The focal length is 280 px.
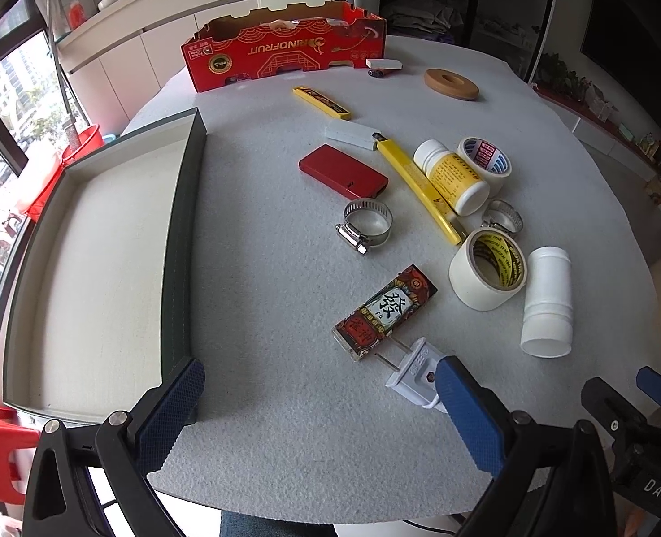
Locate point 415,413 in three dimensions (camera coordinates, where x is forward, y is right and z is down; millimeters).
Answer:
(136, 49, 81)

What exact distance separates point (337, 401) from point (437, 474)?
0.251 ft

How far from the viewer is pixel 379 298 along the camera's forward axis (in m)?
0.16

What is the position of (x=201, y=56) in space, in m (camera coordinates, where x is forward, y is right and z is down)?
(0.270, -0.176, -0.301)

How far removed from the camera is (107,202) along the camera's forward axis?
0.21 meters

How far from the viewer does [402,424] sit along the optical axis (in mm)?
133

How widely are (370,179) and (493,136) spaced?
0.20 metres

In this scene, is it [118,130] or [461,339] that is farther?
[118,130]

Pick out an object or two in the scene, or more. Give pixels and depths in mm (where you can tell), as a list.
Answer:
- yellow knife (420, 190): 199 mm
- red cardboard box (286, 55): 305 mm
- wooden ring (452, 84)
- white plug (409, 371): 130 mm
- tape roll (488, 270)
- hose clamp (364, 223): 196 mm

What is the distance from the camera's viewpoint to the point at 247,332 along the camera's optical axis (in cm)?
15.9

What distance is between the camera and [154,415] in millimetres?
63

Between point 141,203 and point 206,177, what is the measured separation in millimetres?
67

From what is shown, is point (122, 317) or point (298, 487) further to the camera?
point (122, 317)

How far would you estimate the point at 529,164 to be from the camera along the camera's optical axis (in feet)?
0.80

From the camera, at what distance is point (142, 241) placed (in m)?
0.19

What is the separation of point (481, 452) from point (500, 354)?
0.11m

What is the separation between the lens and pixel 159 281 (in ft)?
0.56

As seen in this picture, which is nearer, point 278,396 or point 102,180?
point 278,396
